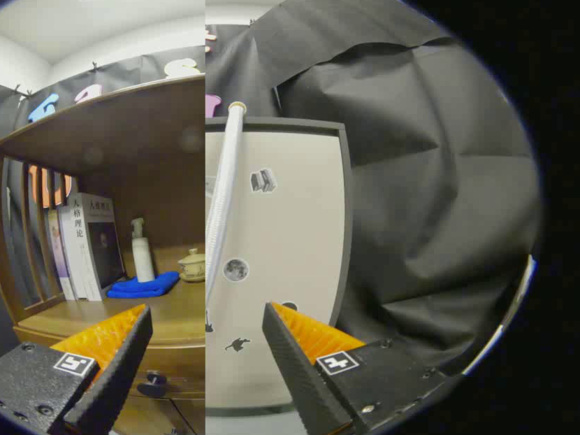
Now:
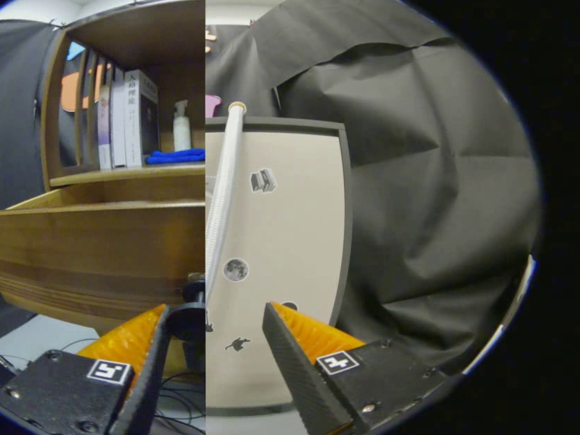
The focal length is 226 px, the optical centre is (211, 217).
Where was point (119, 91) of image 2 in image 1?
[66, 217]
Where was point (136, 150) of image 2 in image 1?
[94, 285]
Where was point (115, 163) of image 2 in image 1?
[78, 296]
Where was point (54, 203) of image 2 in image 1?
hidden
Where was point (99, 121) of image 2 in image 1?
[54, 252]
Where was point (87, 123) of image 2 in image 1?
[42, 254]
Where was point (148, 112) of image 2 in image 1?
[102, 237]
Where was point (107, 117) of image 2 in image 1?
[60, 248]
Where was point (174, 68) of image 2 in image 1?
[126, 173]
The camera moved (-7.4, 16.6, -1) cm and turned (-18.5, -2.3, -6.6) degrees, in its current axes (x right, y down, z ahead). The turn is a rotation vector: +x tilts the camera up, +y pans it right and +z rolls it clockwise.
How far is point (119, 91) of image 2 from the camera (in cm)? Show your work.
In image 1: (66, 217)
Lens distortion: too large to triangulate
Depth by eye ≈ 40.8 cm
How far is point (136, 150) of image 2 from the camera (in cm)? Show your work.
In image 1: (94, 285)
Lens distortion: too large to triangulate
Depth by eye ≈ 45.4 cm
